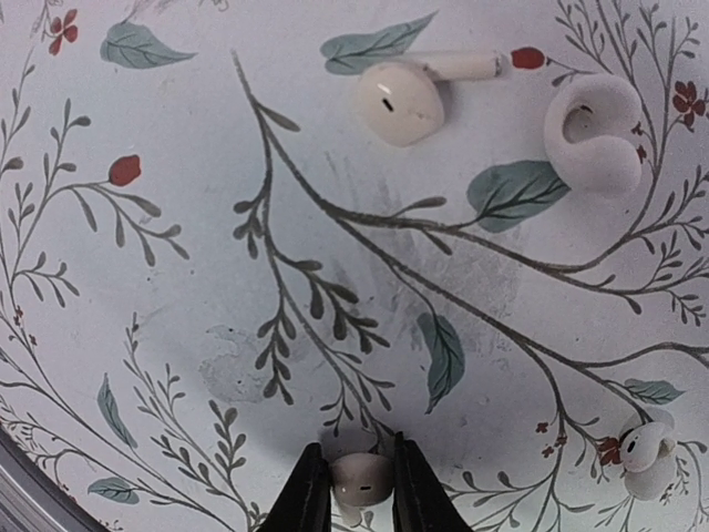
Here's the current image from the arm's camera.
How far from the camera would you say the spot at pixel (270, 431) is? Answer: Its depth is about 9.5 cm.
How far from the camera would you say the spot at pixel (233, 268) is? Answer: Its depth is about 8.6 cm.
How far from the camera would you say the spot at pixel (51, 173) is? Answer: Its depth is about 8.4 cm.
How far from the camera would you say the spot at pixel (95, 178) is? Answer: Its depth is about 8.3 cm.
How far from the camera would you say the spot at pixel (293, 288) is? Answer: Its depth is about 8.5 cm.
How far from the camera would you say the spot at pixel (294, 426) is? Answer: Its depth is about 9.4 cm.
